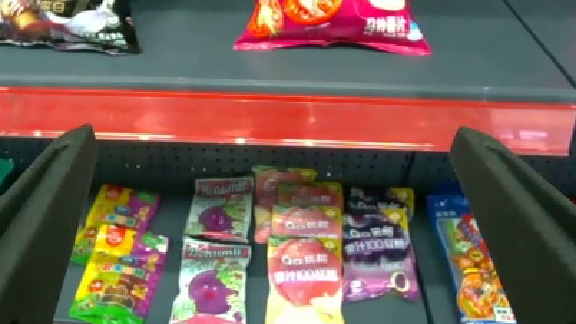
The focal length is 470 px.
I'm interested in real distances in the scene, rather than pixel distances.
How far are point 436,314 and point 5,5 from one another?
0.664m

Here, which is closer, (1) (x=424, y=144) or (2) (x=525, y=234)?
(2) (x=525, y=234)

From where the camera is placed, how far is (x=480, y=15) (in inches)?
19.45

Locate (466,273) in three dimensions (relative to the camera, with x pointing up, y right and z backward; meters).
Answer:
(-0.164, 0.261, -0.722)

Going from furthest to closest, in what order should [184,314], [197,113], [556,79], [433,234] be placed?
[433,234]
[184,314]
[556,79]
[197,113]

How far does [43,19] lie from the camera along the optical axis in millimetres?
376

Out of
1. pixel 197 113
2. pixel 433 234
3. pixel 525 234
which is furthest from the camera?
pixel 433 234

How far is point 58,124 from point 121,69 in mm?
68

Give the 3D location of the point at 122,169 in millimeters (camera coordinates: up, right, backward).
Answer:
(-15, -304, -841)

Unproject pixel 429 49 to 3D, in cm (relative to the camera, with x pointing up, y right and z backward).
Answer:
(10.0, 12.4, -43.1)

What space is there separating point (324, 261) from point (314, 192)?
0.138 metres

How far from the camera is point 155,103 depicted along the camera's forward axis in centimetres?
36.5

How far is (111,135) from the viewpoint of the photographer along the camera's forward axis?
0.370 m

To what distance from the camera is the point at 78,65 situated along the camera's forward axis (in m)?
0.385

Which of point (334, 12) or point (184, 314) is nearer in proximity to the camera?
point (334, 12)

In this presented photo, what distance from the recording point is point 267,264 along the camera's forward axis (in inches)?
28.66

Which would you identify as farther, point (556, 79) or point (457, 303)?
point (457, 303)

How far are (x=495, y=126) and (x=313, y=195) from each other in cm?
45.4

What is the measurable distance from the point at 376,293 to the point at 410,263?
73 mm

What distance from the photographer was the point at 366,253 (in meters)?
0.747

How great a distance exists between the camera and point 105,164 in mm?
831

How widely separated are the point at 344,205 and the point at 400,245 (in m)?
0.116

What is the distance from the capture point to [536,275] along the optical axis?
0.328 feet
